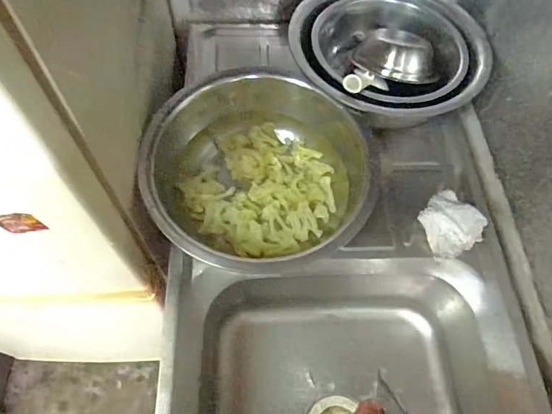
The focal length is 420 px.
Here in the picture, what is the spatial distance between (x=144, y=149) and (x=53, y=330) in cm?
69.3

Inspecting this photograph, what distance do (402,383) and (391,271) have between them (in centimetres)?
18.9

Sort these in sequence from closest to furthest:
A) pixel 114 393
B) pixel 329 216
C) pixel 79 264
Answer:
1. pixel 329 216
2. pixel 79 264
3. pixel 114 393

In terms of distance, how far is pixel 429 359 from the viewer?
720 mm

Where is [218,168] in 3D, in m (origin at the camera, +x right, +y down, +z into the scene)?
(-0.094, -0.063, 0.680)

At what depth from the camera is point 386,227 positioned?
660 millimetres

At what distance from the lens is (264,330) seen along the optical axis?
739mm

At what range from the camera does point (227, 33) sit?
2.807 ft

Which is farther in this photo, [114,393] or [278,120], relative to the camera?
[114,393]

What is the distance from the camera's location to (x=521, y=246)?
0.656m

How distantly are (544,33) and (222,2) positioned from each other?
0.567 meters

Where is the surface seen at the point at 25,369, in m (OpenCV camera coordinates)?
(-0.725, 0.468, 1.209)

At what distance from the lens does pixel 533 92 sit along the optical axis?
24.18 inches

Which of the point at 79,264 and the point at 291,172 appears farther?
the point at 79,264

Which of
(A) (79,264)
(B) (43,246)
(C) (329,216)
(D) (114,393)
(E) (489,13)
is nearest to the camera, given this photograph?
(C) (329,216)

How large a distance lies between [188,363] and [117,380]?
2.867 ft

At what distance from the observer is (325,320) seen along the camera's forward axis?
77.0cm

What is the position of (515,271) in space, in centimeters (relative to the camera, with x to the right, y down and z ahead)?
(37.8, 10.2, 67.0)

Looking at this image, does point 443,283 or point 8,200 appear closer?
point 443,283

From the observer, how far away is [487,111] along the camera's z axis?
0.743 metres

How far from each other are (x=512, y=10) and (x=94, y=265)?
1.057m

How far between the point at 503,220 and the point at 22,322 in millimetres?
1037

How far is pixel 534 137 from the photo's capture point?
0.611 m
